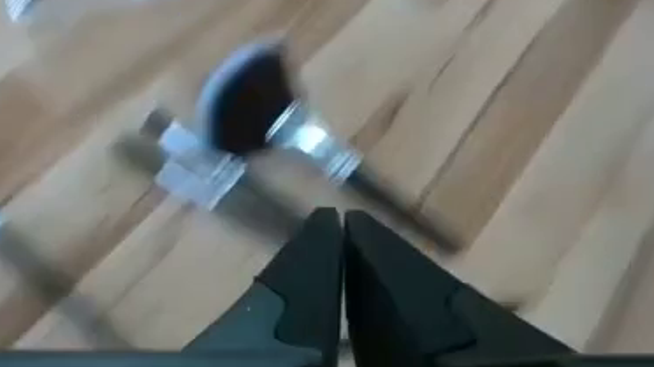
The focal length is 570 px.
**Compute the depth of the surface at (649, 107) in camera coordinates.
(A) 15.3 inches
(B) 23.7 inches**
A

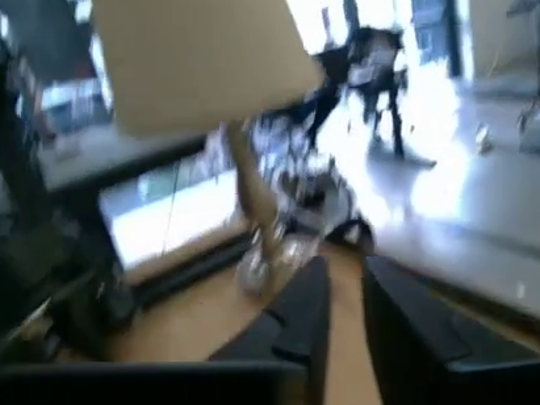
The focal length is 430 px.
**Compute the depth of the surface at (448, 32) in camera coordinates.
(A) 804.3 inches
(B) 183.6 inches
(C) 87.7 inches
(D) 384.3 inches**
B

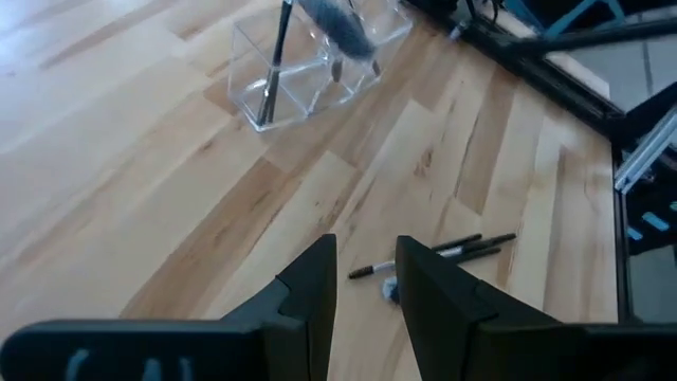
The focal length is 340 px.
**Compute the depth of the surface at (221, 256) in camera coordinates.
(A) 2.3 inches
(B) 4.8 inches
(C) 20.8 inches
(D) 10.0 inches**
D

